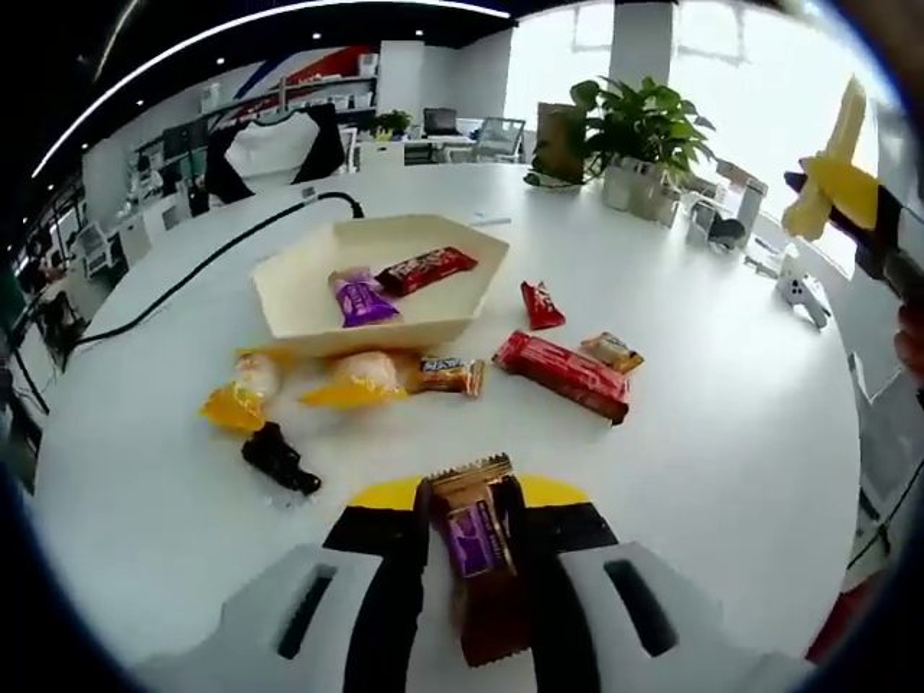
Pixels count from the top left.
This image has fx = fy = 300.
true length of the brown packet @ (441, 374) ... 1.6 in
object width the brown packet @ (441, 374) ... 0.8 in
closest to lens, the brown packet @ (441, 374) or the red packet @ (546, 316) ... The brown packet
